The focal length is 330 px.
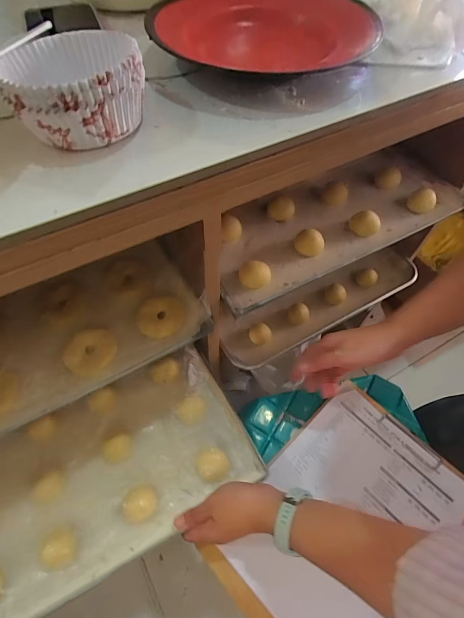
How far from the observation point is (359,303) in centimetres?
64.6

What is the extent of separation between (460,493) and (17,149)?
63.5cm

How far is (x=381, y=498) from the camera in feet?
1.457

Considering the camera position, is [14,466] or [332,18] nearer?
[332,18]

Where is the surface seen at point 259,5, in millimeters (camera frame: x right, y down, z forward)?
(28, -327, 375)

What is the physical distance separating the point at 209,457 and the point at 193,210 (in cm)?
29.6

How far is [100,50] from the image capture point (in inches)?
10.92

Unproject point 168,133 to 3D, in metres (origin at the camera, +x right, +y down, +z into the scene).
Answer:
(-0.052, -0.141, 0.272)

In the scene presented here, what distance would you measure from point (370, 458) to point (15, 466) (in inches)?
19.26

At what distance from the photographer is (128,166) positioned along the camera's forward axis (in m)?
0.253

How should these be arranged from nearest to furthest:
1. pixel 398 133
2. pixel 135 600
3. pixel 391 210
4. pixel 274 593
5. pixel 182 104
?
pixel 182 104
pixel 398 133
pixel 274 593
pixel 391 210
pixel 135 600

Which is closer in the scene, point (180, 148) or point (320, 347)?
point (180, 148)

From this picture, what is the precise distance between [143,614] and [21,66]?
0.987 metres

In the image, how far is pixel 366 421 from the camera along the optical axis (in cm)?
50.3

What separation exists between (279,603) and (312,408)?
0.264m

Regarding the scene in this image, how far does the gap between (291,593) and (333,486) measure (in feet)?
0.517

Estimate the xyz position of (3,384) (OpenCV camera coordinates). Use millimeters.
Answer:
(-246, 82, 338)

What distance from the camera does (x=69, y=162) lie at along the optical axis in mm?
248

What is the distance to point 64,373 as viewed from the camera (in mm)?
347

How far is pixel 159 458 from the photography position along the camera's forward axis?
0.402 metres

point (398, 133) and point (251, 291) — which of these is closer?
point (398, 133)

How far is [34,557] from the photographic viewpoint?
1.156 feet

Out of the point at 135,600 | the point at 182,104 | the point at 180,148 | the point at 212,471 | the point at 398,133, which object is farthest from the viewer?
the point at 135,600
